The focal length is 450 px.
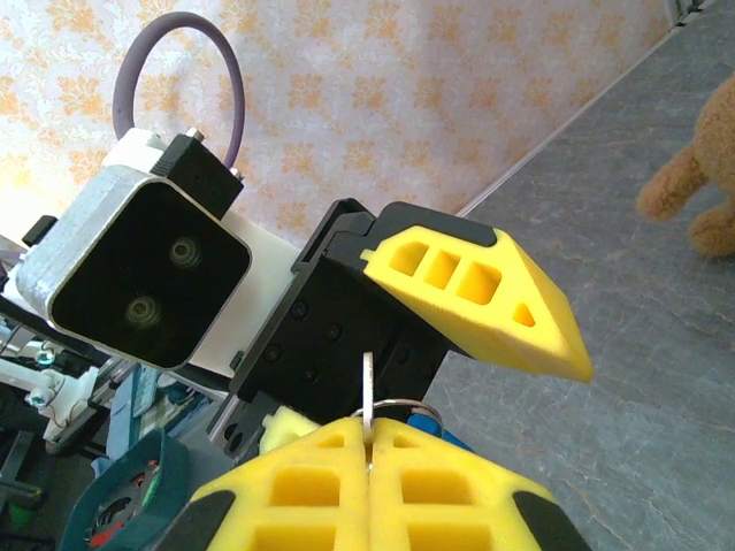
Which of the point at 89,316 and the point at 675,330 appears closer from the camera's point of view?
the point at 89,316

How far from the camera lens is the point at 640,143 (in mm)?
568

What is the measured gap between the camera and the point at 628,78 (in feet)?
2.139

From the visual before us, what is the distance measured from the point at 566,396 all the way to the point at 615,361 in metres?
0.057

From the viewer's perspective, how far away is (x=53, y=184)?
1.988ft

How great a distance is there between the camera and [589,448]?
39.9cm

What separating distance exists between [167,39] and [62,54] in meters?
0.121

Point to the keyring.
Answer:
(399, 405)

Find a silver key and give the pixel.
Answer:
(366, 390)

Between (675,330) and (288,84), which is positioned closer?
(675,330)

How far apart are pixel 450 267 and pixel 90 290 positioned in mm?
90

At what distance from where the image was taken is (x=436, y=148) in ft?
2.389

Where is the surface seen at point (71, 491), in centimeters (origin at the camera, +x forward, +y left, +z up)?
(257.8, 169.2, -123.8)

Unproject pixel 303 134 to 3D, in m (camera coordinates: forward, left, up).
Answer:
(0.659, 0.095, 0.208)

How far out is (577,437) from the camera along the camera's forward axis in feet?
1.343

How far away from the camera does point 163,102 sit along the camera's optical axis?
23.22 inches

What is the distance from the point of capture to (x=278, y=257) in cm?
16.3

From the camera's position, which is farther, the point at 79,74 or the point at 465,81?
the point at 465,81

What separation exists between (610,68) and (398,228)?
0.786m
